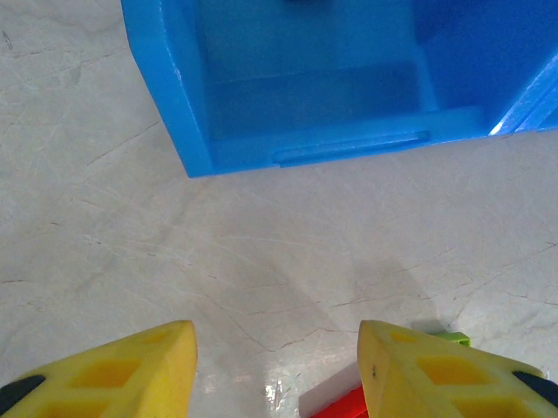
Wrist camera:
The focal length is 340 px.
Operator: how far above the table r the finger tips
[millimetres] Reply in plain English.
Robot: I'd estimate 121mm.
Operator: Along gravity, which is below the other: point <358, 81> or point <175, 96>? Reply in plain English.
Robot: Point <358, 81> is lower.
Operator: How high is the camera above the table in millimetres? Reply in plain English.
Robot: The camera is at 210mm.
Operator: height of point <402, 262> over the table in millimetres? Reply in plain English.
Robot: It's 0mm up.
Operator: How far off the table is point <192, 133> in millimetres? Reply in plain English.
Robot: Its height is 78mm.
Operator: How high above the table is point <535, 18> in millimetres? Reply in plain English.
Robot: Its height is 86mm.
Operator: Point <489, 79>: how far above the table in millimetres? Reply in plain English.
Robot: It's 60mm up.
